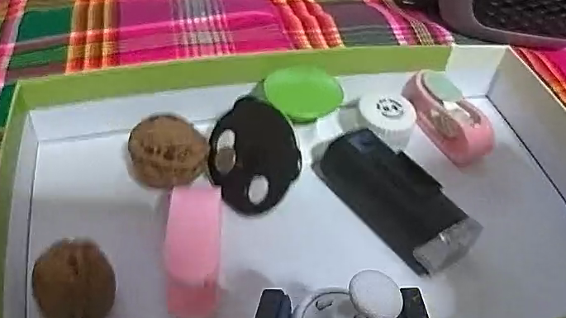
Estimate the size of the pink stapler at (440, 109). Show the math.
True size ≈ 5.1 cm
Edge pixels: (410, 79), (485, 155)
Apparent size = sqrt((485 - 410)^2 + (155 - 79)^2) = 107 px
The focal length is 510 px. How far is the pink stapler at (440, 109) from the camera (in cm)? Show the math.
Distance from the camera = focal length * true size / apparent size = 510 * 5.1 / 107 = 24.3 cm
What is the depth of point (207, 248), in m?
0.154
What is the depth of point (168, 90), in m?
0.205
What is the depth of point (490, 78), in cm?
26.7
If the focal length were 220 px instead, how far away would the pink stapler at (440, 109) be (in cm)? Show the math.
Distance from the camera = focal length * true size / apparent size = 220 * 5.1 / 107 = 10.5 cm
